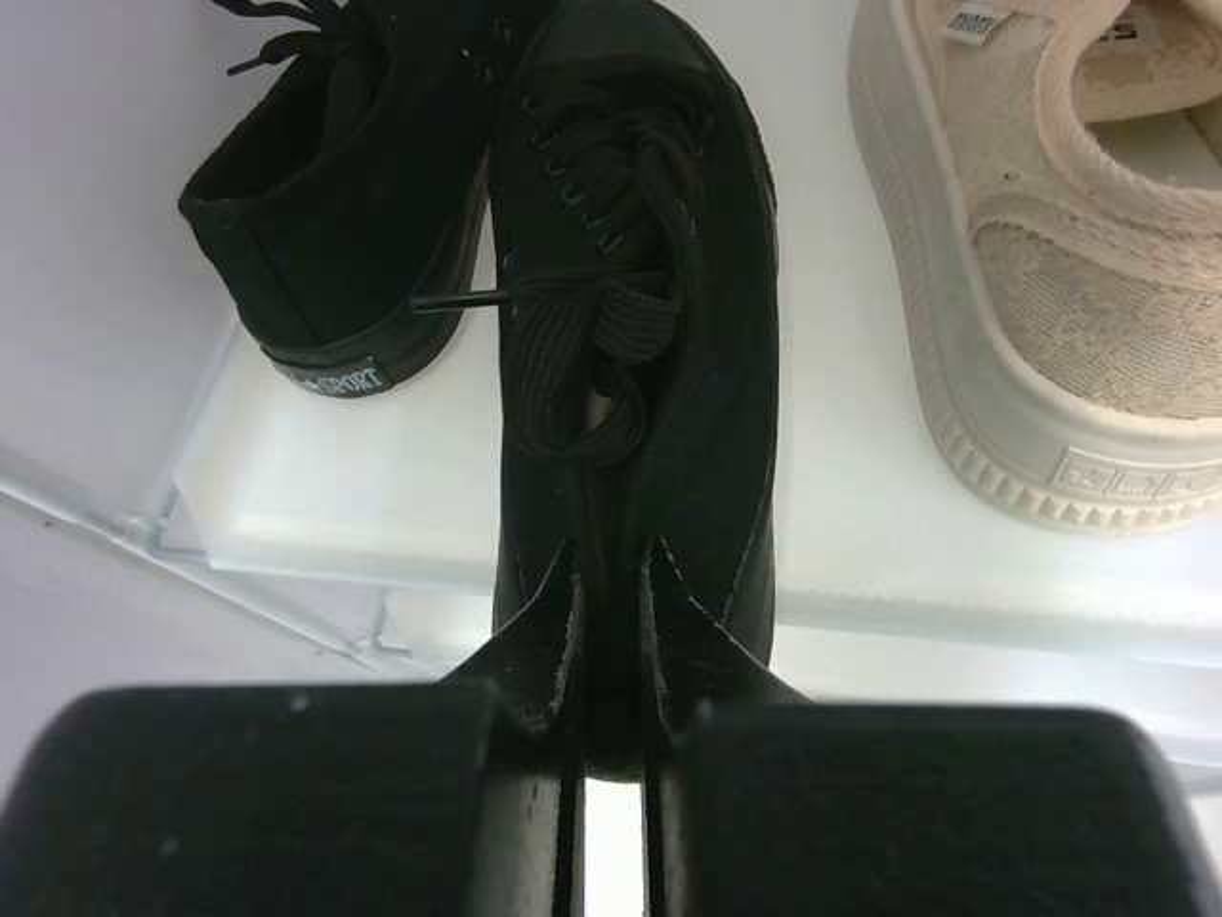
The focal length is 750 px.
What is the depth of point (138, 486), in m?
0.216
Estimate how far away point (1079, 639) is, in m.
0.176
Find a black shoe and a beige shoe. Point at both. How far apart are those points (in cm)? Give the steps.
Black shoe: pixel (634, 201), depth ≈ 16.3 cm
Beige shoe: pixel (1041, 134), depth ≈ 15.4 cm
Offset across the image ≈ 8.5 cm
Depth offset = 16.3 − 15.4 = 0.9 cm
Distance = √(offset across the image² + depth offset²) = √(8.5² + 0.9²) = 8.5 cm
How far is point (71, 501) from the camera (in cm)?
19.5
